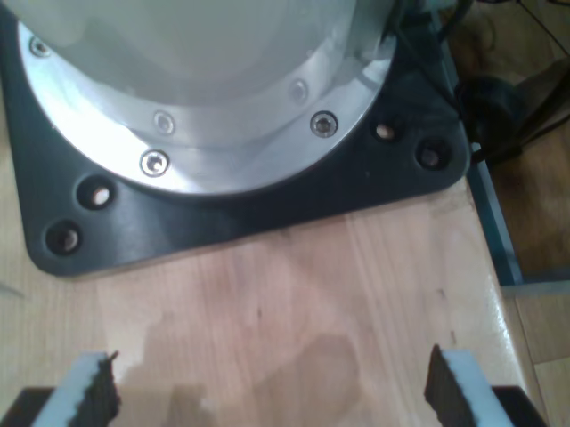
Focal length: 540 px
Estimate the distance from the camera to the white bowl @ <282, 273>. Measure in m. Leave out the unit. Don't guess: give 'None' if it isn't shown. None
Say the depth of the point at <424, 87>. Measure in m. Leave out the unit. 0.19
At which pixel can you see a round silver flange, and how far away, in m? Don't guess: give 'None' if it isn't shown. <232, 134>, 0.13 meters
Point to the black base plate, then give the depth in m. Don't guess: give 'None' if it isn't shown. <267, 209>, 0.17 meters
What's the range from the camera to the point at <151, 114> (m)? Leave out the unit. 0.12
